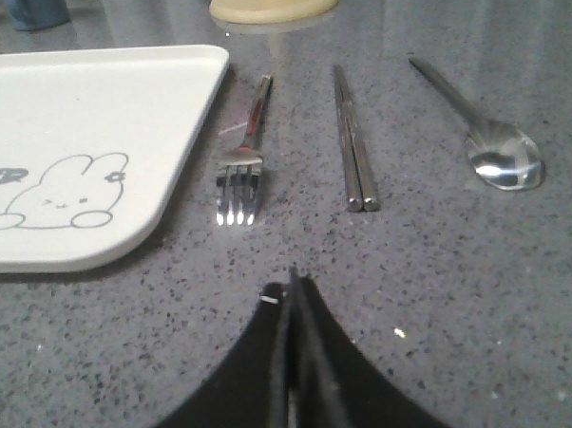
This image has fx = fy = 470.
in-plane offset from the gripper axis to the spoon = right by 0.111 m, up by 0.001 m
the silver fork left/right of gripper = left
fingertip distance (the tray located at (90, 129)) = 0.250 m
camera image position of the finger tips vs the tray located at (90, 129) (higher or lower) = lower
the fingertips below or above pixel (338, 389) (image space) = above
